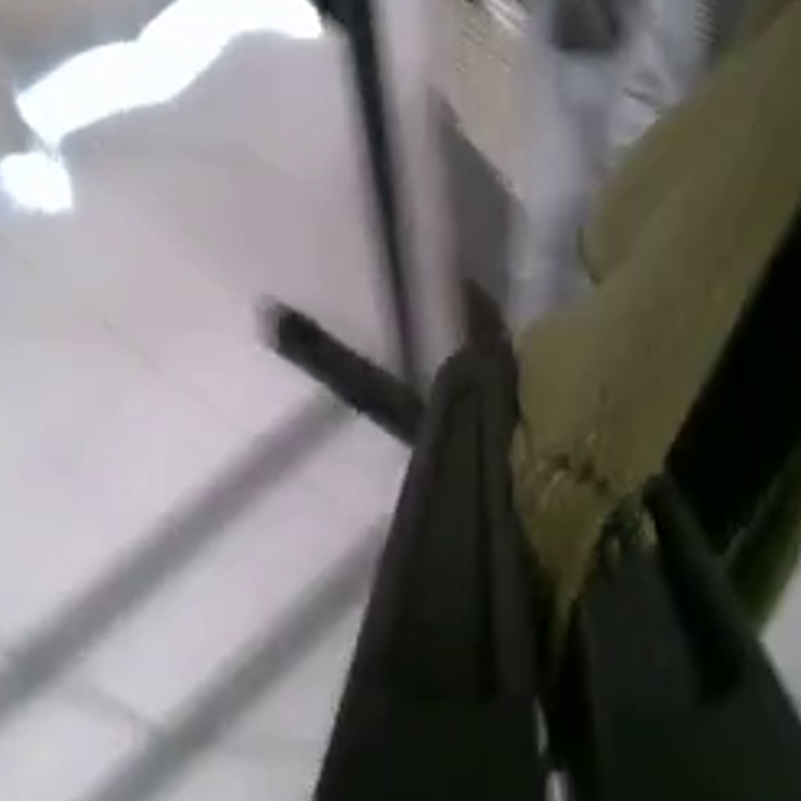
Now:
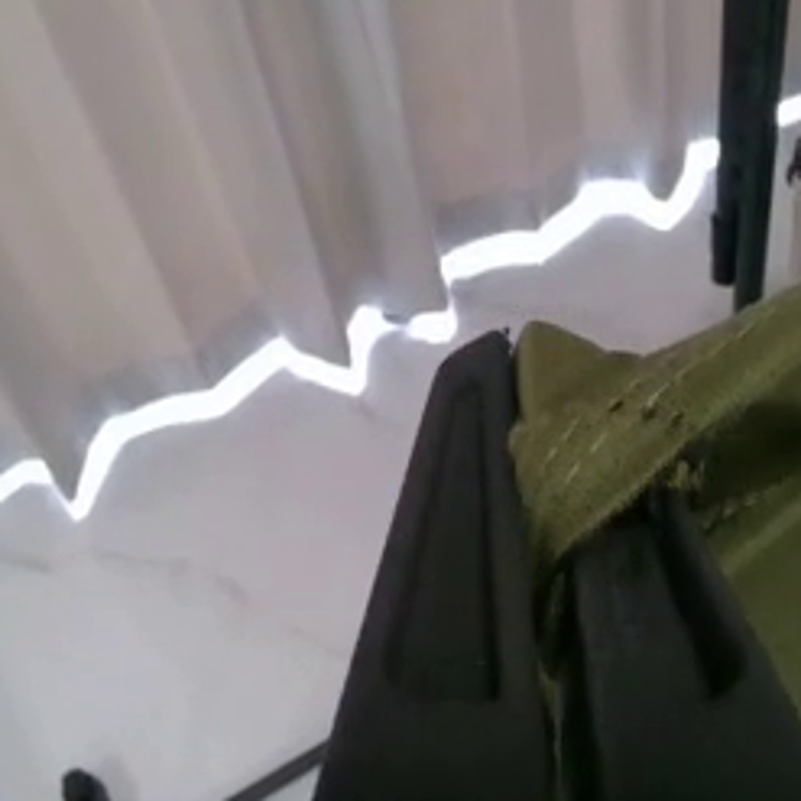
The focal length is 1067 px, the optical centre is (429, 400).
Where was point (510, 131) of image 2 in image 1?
out of view
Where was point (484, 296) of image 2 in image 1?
[87, 137]
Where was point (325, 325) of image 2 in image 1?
out of view
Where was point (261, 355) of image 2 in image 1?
out of view
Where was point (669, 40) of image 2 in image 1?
out of view
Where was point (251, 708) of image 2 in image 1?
out of view
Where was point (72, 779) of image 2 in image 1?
out of view
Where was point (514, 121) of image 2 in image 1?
out of view
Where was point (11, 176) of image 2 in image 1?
out of view
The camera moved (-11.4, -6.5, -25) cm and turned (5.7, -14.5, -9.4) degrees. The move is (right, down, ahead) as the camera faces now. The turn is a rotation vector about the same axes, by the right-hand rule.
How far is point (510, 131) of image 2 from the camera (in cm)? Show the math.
In image 1: out of view, so can't triangulate
Estimated depth ≈ 151.8 cm
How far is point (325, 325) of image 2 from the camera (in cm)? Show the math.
In image 1: out of view, so can't triangulate
Estimated depth ≈ 149.6 cm
